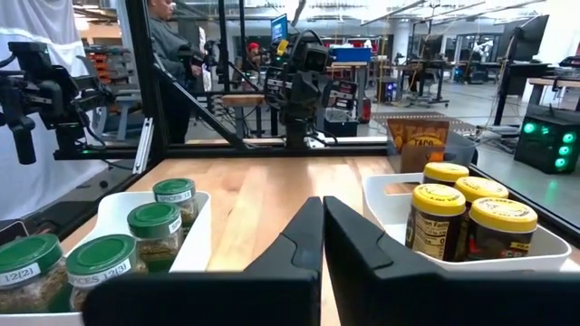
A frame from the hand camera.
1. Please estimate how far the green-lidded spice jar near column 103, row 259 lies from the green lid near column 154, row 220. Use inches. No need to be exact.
2
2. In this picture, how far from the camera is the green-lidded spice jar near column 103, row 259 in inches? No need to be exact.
8
